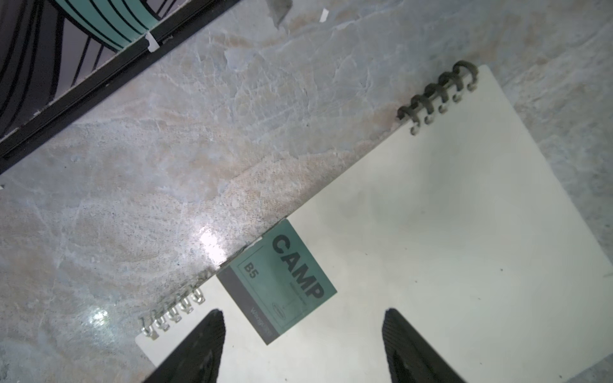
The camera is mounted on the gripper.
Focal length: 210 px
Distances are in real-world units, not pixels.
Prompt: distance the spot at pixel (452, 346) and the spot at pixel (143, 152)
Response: About 0.243 m

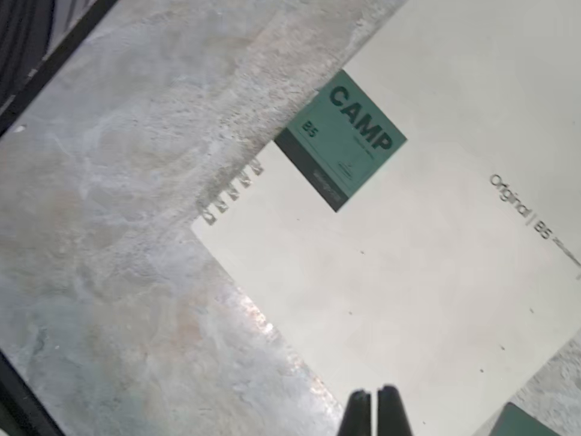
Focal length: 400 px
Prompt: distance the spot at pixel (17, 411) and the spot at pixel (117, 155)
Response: About 0.165 m

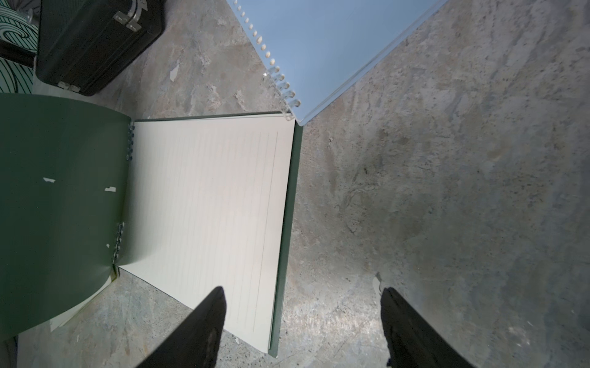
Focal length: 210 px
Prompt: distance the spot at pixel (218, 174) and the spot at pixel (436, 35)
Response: About 0.201 m

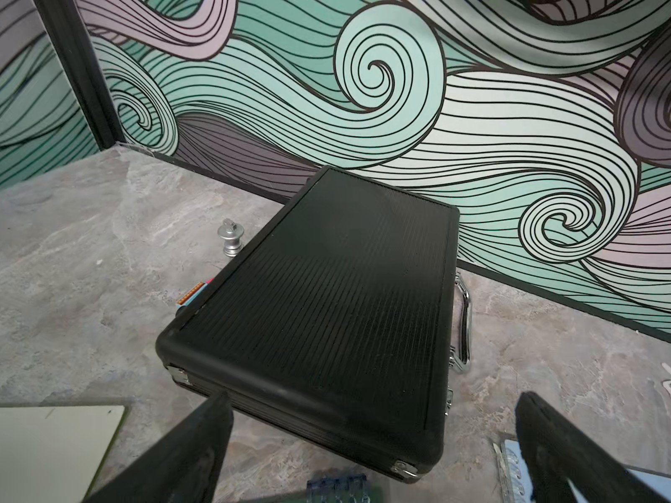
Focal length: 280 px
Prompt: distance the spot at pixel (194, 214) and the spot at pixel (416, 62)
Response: About 0.329 m

